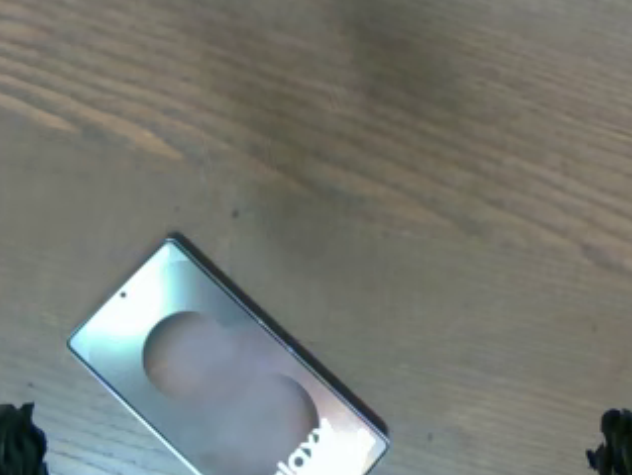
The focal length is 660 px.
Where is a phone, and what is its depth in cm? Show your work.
Location: (192, 356)
Edges: (178, 454), (288, 338)
Apparent span = sqrt((288 - 178)^2 + (454 - 338)^2) = 160 px
Physical span ≈ 8.2 cm
Depth = focal length * physical span / apparent span = 660 * 8.2 / 160 = 33.8 cm
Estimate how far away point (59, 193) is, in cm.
35.8
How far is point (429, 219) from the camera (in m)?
0.39
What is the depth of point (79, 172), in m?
0.36
